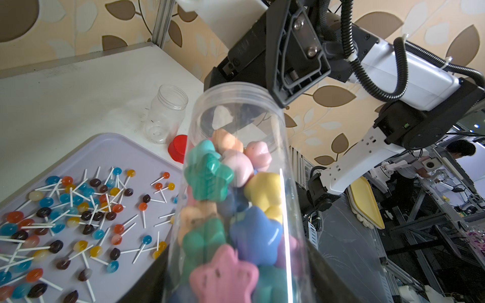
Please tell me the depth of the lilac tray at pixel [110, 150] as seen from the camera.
I'd say 35.2 centimeters.
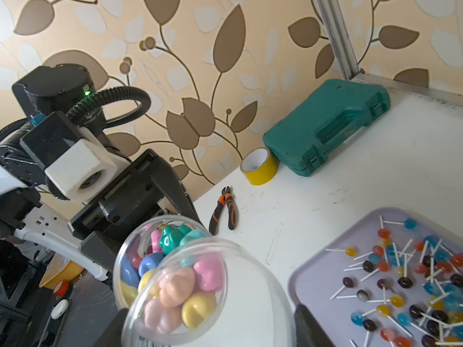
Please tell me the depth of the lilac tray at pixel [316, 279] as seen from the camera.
I'd say 39.4 centimeters.
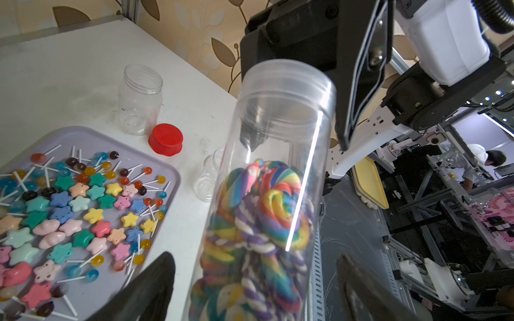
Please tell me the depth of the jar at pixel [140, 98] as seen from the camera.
I'd say 33.3 centimeters.
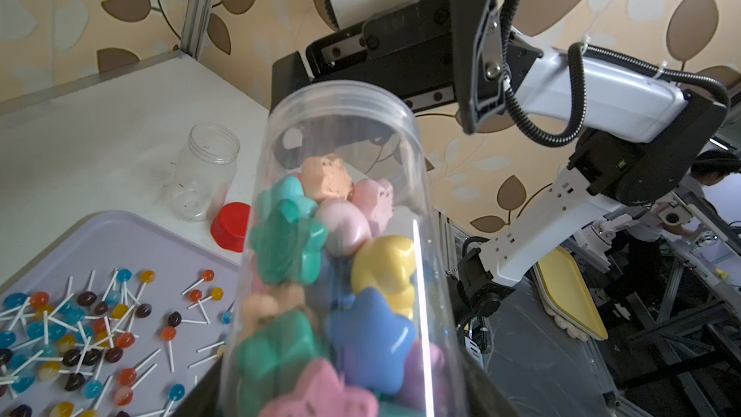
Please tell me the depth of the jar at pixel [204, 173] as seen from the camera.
I'd say 39.1 centimeters.
